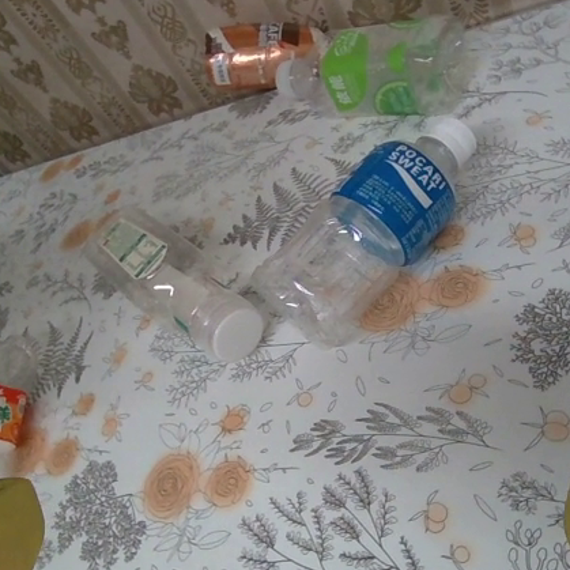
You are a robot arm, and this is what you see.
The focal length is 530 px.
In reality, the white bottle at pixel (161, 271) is 5 centimetres wide.
